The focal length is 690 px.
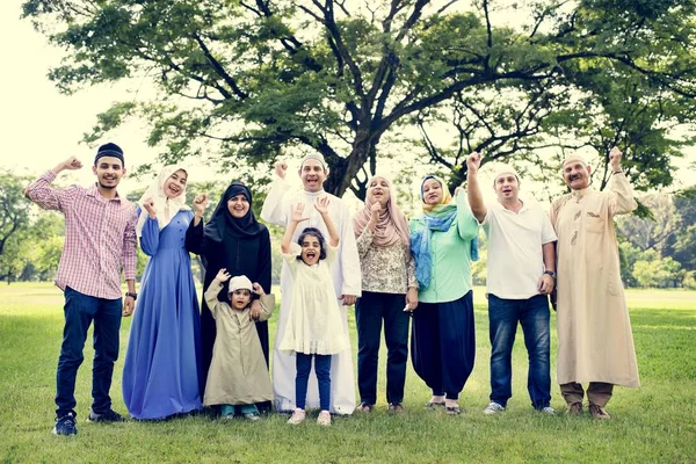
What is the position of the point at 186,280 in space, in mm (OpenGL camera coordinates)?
(-1381, -411, -5871)

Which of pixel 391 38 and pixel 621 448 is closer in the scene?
pixel 621 448

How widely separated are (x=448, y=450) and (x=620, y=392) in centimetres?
315

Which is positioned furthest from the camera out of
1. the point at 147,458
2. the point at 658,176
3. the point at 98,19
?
the point at 658,176

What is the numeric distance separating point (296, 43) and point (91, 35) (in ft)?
16.5

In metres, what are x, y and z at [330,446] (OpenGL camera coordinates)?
(-0.12, -1.47, -4.73)

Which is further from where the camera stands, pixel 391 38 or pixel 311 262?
pixel 391 38

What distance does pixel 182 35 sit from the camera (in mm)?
14977

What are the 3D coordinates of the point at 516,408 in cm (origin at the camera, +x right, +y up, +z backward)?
(148, -156, -605)

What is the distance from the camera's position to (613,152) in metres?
5.65

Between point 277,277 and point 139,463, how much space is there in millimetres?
67501

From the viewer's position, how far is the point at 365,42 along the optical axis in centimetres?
1608

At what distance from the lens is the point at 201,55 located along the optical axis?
14.9 meters

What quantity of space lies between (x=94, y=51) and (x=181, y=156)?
3.33m

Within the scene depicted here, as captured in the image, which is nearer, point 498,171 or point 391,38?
point 498,171

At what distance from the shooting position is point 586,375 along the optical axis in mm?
5617

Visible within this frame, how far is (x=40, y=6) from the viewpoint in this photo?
14.8 metres

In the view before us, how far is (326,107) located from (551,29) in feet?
17.2

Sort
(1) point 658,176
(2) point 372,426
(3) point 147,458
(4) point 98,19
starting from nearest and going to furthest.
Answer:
(3) point 147,458 < (2) point 372,426 < (4) point 98,19 < (1) point 658,176

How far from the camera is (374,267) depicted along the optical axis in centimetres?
607

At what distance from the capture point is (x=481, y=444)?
4746 mm

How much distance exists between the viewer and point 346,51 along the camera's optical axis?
1611 cm

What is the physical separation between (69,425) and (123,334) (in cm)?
922
